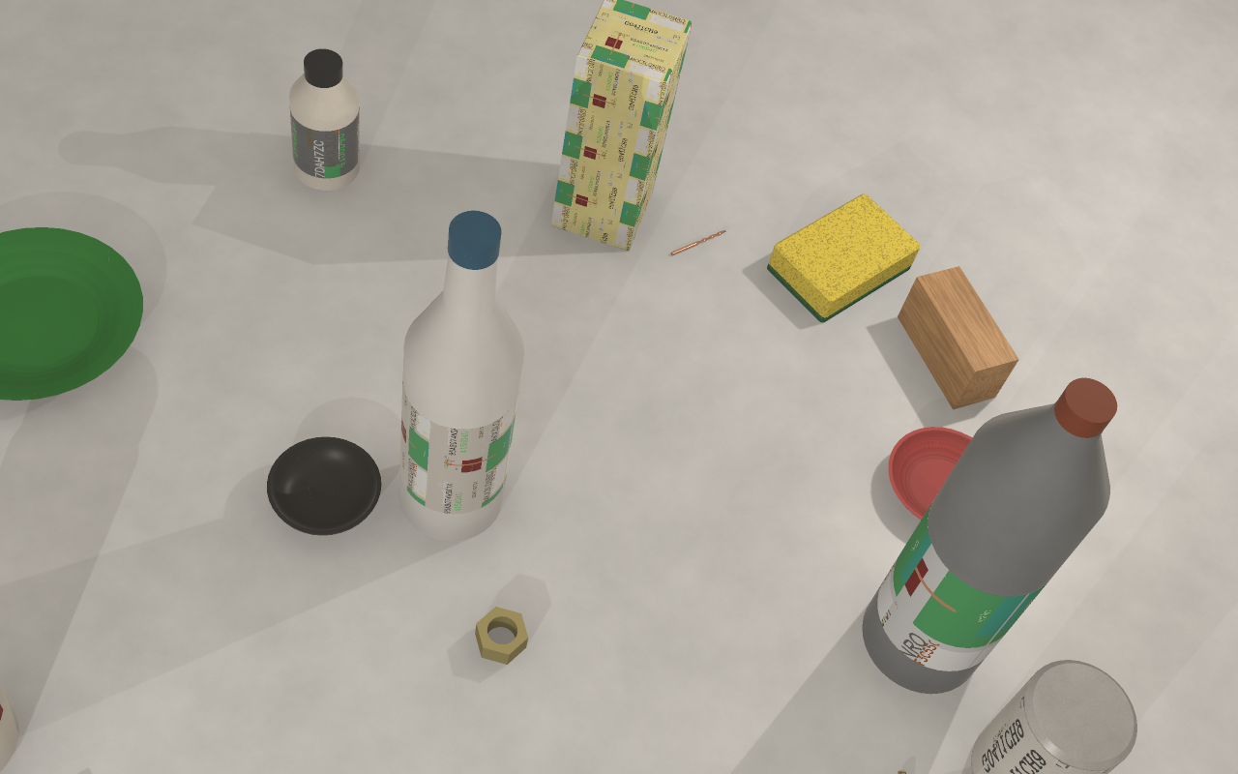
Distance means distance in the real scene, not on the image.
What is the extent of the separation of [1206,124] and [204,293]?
953mm

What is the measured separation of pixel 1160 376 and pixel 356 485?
2.210 ft

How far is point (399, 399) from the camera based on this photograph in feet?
3.72

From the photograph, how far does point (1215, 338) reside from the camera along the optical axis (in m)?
1.28

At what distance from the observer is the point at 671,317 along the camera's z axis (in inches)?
47.77

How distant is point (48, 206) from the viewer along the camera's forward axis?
1189mm

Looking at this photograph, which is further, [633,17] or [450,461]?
[633,17]

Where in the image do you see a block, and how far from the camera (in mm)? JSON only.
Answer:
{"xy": [957, 338], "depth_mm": 1172}

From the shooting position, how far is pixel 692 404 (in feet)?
3.83

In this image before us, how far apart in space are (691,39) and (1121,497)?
57.9 centimetres

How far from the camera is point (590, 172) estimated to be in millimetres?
1186

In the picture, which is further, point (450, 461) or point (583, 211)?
point (583, 211)

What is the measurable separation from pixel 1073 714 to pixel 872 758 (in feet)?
0.48

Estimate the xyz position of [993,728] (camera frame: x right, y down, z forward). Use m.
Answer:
(0.251, 0.228, 0.994)

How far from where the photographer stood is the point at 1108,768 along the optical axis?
92.7 cm

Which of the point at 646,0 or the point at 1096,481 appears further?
the point at 646,0

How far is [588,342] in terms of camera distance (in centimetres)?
118.7

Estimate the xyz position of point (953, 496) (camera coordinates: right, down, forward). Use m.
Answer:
(0.204, 0.067, 0.907)

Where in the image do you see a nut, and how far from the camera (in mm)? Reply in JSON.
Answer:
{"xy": [507, 622], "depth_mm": 1030}
